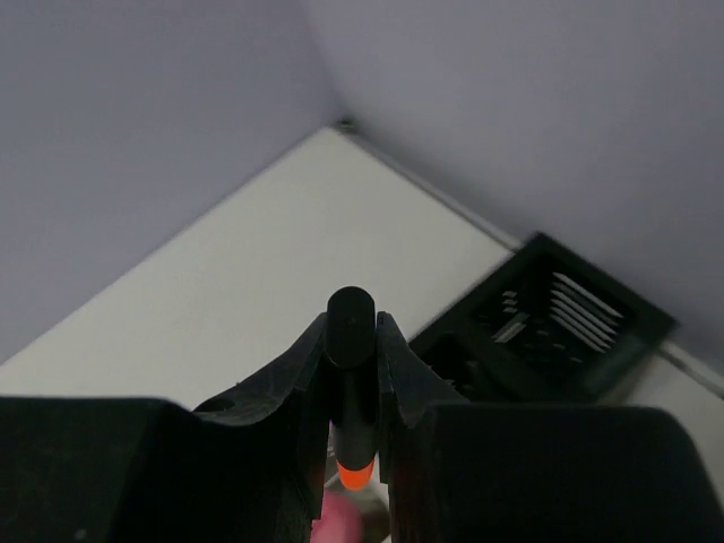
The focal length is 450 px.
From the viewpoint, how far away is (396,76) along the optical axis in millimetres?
514

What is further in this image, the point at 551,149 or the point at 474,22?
the point at 551,149

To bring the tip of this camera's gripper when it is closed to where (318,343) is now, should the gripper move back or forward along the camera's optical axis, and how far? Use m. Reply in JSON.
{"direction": "back", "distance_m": 0.036}

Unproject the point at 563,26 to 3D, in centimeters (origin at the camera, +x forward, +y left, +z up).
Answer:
(30.2, -13.2, 16.6)

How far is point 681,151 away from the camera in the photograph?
29.3 centimetres

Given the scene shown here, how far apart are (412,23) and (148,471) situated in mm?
474

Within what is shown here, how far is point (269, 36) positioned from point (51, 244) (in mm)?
387

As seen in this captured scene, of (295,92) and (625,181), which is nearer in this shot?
(625,181)

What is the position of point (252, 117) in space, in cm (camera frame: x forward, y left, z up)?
(62.8, 16.9, 21.5)

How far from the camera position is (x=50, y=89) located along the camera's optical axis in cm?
46.6

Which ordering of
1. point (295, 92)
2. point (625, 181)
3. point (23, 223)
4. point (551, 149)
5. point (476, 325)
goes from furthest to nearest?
point (295, 92)
point (23, 223)
point (551, 149)
point (625, 181)
point (476, 325)

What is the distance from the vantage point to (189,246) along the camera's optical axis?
61.7 cm

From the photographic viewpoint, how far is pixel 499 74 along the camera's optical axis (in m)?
0.381

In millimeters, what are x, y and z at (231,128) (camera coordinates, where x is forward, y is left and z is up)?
(618, 197, 196)

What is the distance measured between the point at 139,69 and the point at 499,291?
0.476 m

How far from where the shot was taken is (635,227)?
0.369m

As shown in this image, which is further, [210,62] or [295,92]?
[295,92]

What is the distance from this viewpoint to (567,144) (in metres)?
0.371

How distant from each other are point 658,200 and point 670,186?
18 millimetres

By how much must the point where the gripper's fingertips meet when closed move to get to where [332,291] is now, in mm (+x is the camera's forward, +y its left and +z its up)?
(355, 39, -7)

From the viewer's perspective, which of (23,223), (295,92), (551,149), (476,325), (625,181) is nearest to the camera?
(476,325)

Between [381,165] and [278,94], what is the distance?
187 mm

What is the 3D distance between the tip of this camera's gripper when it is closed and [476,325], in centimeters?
16.4

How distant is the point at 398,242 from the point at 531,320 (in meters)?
0.186

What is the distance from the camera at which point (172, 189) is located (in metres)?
0.616

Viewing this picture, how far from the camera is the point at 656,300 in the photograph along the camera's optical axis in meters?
0.401

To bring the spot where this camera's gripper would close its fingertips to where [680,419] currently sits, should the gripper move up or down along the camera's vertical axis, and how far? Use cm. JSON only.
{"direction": "down", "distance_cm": 10.0}
